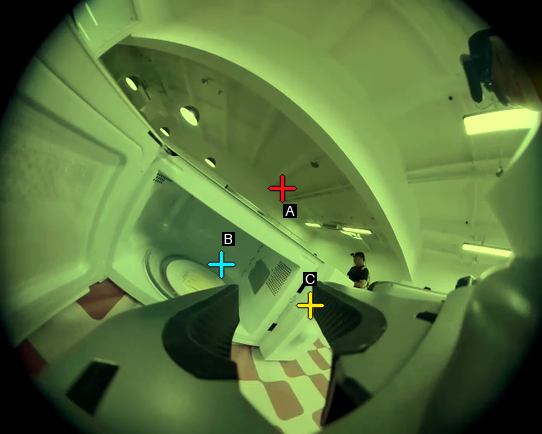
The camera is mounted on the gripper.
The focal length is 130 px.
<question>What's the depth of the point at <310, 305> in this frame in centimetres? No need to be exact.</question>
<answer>Close to 21 cm.</answer>
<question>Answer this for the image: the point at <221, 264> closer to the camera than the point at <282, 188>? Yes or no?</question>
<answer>yes</answer>
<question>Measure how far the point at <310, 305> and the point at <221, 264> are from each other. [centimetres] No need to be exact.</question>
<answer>Just about 33 cm.</answer>
